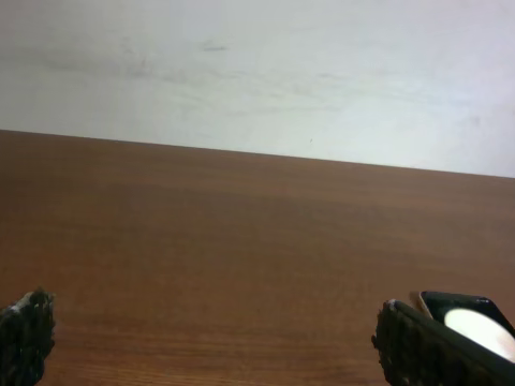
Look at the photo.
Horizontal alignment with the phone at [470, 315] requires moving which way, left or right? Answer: right
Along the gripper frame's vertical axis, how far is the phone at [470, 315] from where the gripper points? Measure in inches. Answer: down: 6.8
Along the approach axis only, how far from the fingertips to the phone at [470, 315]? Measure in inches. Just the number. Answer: 6.6
